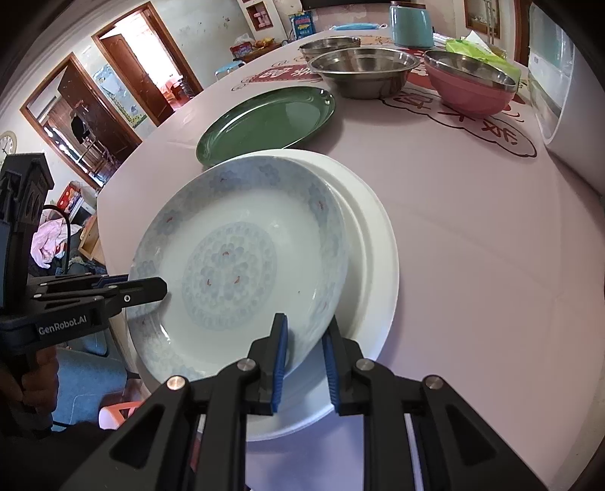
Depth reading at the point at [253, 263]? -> 6.3 inches
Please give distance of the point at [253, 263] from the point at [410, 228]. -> 4.5 inches
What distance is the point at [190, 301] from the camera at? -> 6.4 inches
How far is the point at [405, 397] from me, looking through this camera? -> 2.5 inches
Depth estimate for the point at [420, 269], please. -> 5.4 inches
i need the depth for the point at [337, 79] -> 8.3 inches
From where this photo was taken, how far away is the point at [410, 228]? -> 5.9 inches
